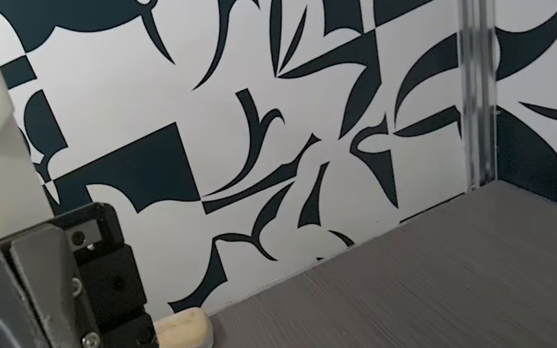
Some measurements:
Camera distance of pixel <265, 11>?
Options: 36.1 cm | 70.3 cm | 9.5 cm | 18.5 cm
70.3 cm
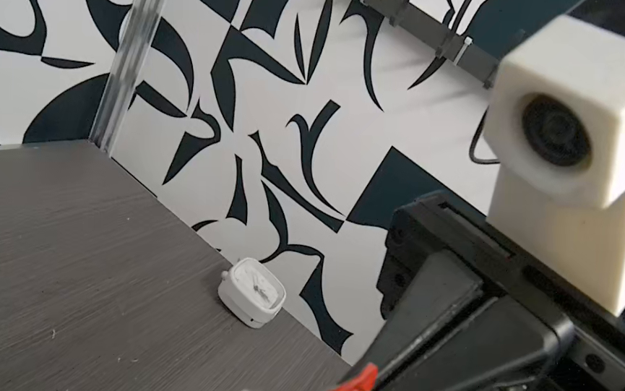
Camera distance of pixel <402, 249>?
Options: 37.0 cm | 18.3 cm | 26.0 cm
18.3 cm
